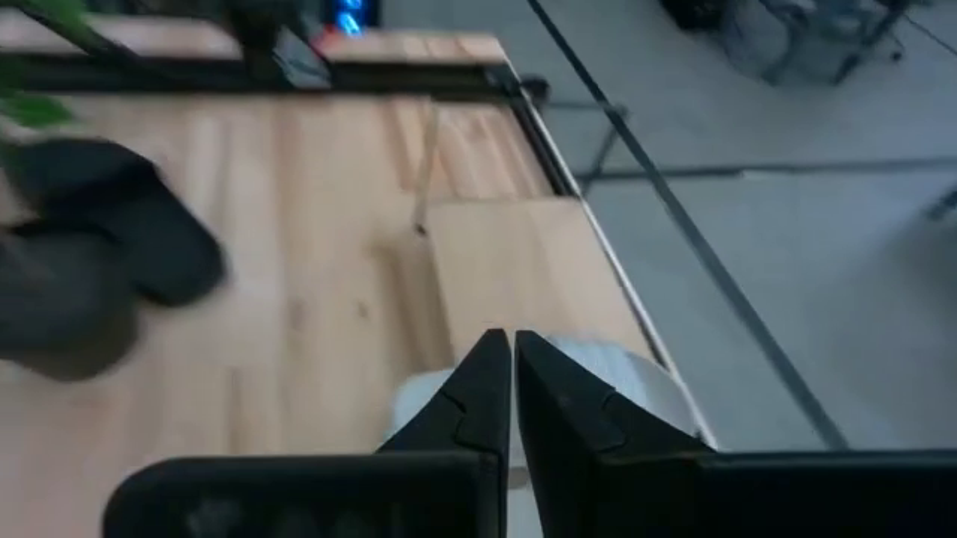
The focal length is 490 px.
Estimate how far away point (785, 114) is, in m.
2.866
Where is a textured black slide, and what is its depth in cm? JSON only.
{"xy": [84, 180], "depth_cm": 48.5}
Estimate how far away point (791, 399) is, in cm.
166.5
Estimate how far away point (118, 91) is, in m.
0.624
